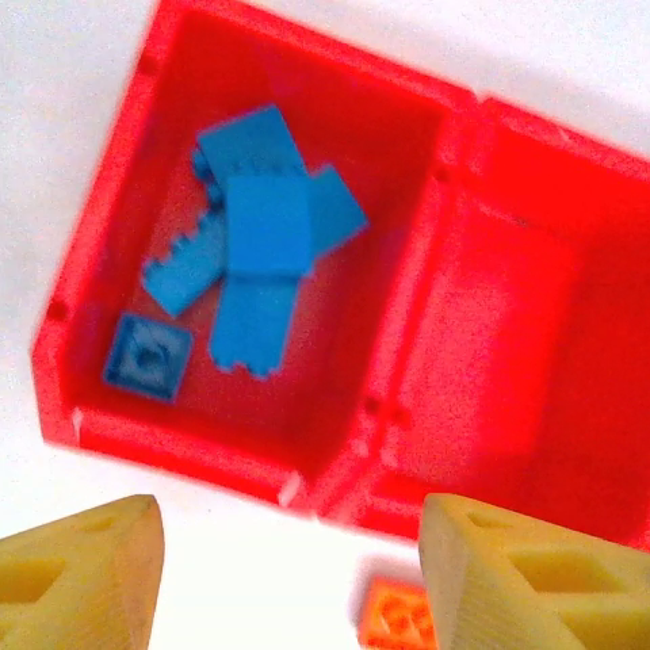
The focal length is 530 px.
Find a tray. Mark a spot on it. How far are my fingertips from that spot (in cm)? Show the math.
Where the fingertips would meet: at (291, 522), depth ≈ 9.4 cm
Tray: at (98, 271), depth ≈ 18.9 cm
Ahead = object depth − fingertip depth = 18.9 − 9.4 = 9.5 cm
Right of the fingertips ≈ -6.7 cm
Down from the fingertips ≈ -5.4 cm
Straight-line distance = √(ahead² + right² + down²) = √(9.5² + (-6.7)² + (-5.4)²) = 12.8 cm
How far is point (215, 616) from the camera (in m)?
0.256
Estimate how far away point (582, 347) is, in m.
0.264
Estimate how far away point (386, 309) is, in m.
0.193
